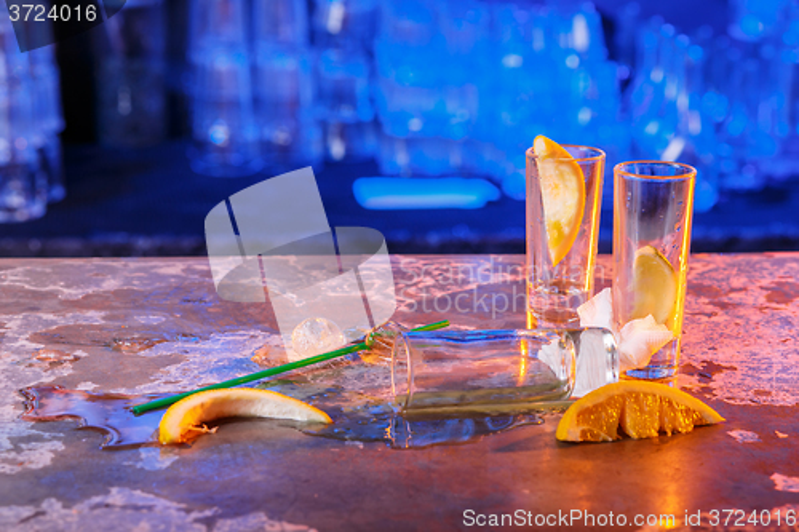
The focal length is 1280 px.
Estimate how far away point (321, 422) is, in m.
0.567
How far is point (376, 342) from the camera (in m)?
0.649
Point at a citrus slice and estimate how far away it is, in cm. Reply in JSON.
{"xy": [230, 406], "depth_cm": 56.8}
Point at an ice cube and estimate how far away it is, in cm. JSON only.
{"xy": [317, 337], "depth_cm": 63.9}
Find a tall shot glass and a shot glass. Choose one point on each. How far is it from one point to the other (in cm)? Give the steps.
Tall shot glass: at (652, 251), depth: about 60.0 cm
Shot glass: at (497, 369), depth: about 58.2 cm
Difference across the image: about 9.2 cm
Depth difference = 60.0 - 58.2 = 1.8 cm
Total distance = sqrt(difference across the image^2 + depth difference^2) = sqrt(9.2^2 + 1.8^2) = 9.4 cm
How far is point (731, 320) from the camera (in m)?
0.691
